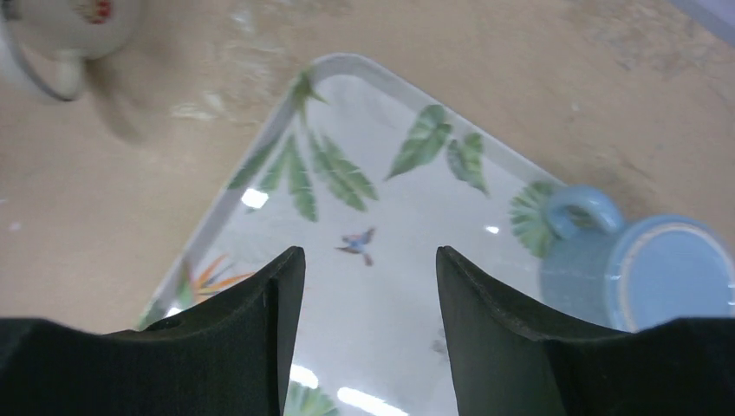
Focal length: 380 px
Operator: Approaching the light-blue mug located at 634,275 to sweep it apart from the white mug located at 74,30: come at it from the right or left, in camera terms?
Robot: Left.
Operator: Gust hitting the white mug located at 74,30 on its outward-facing side: would it move left or right in the photo?
Robot: Right.
